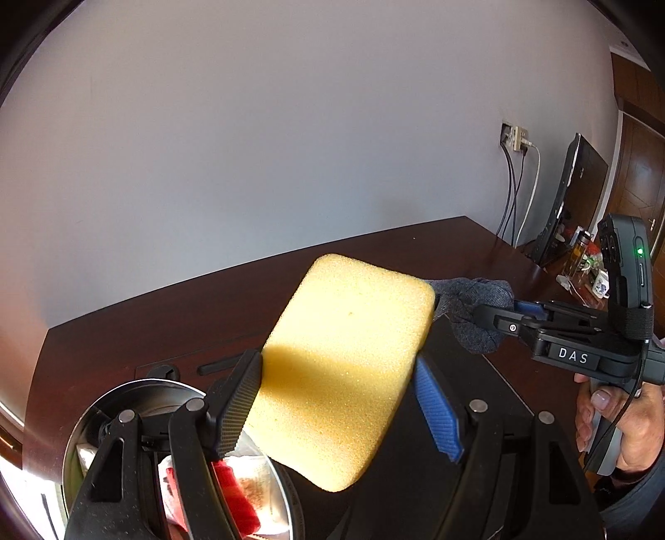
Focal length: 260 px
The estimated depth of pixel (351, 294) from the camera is 11.8 cm.
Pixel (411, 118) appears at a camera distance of 41.3 cm.
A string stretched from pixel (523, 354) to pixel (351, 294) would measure 33.4 cm.
